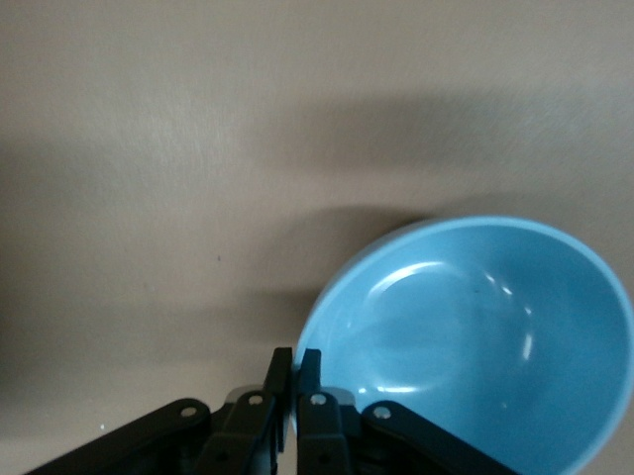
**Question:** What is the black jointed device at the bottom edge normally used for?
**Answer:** It is normally used for gripping and picking up objects.

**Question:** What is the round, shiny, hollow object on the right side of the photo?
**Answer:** It is a bowl.

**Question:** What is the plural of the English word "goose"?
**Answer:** The plural of "goose" is "geese".

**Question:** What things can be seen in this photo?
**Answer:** A blue bowl and a black gripper are visible on a plain beige surface.

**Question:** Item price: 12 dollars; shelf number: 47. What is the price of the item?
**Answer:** The item's price is 12 dollars.

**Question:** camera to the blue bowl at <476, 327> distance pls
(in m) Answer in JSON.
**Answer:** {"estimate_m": 0.187}

